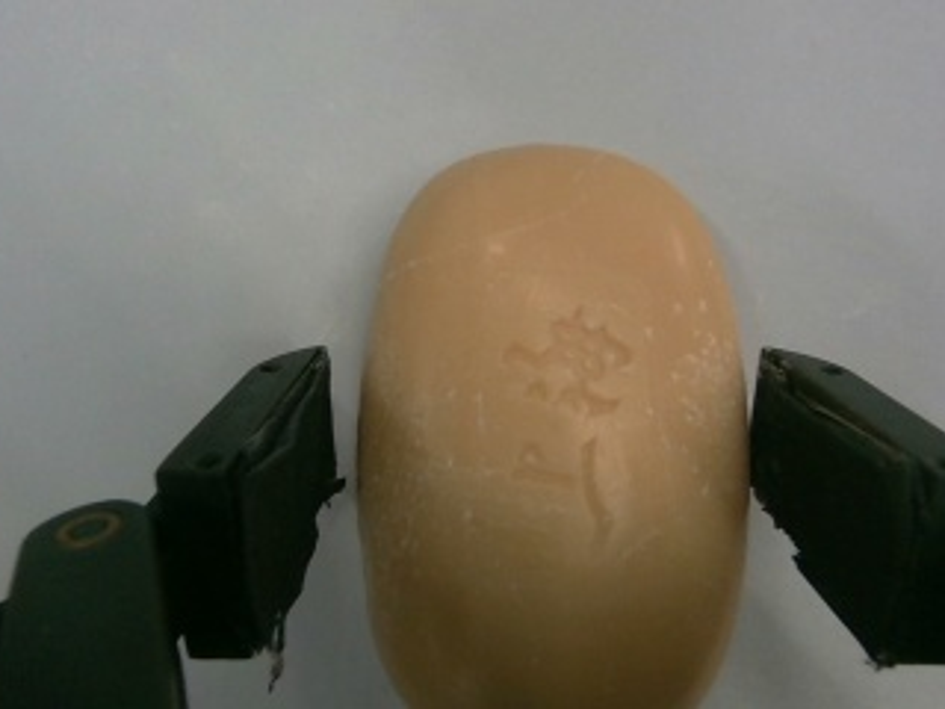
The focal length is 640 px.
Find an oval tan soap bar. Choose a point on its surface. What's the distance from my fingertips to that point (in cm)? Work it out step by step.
Where the fingertips would meet: pixel (537, 391), depth ≈ 11.2 cm
Oval tan soap bar: pixel (553, 441), depth ≈ 7.5 cm
Forward = object depth - fingertip depth = 7.5 - 11.2 = -3.7 cm
Right of the fingertips ≈ -0.1 cm
Down from the fingertips ≈ 0.4 cm
Straight-line distance = √(forward² + right² + down²) = √((-3.7)² + (-0.1)² + 0.4²) = 3.7 cm
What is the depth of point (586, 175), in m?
0.09
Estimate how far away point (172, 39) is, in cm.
12.6
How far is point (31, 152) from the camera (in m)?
0.12
